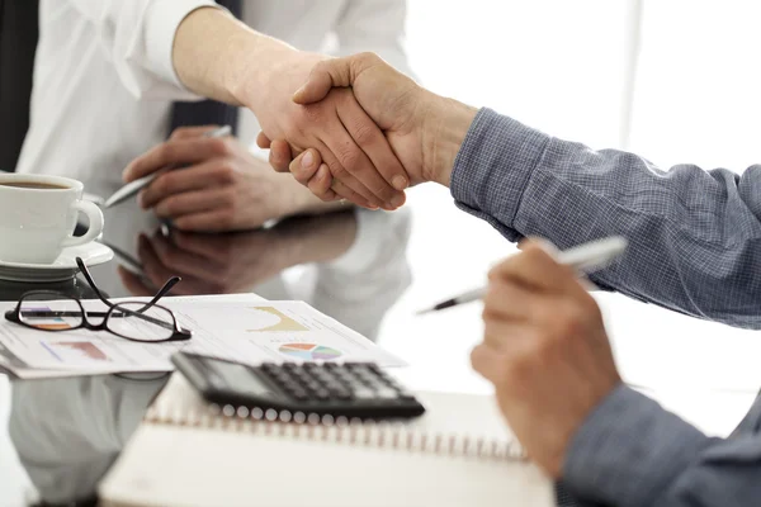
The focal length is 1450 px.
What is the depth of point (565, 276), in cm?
81.5
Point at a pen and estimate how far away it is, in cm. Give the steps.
Location: (570, 259)
Opposite edges: (417, 312), (625, 243)
Size in the image = sqrt((625 - 417)**2 + (312 - 243)**2) = 219 px
Physical size ~ 12.4 cm
Distance from the camera = focal length * physical size / size in the image = 1450 * 12.4 / 219 = 82.1 cm
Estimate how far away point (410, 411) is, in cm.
85.2
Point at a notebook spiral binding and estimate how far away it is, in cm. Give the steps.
Location: (339, 431)
Opposite edges: (149, 412), (525, 454)
Size in the image = sqrt((525 - 149)**2 + (454 - 412)**2) = 378 px
Physical size ~ 21.3 cm
Distance from the camera = focal length * physical size / size in the image = 1450 * 21.3 / 378 = 81.7 cm
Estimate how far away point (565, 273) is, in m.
0.816
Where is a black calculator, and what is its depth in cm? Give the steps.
Location: (301, 388)
Opposite edges: (171, 360), (422, 406)
Size in the image = sqrt((422 - 171)**2 + (406 - 360)**2) = 255 px
Physical size ~ 14.9 cm
Distance from the camera = focal length * physical size / size in the image = 1450 * 14.9 / 255 = 84.7 cm
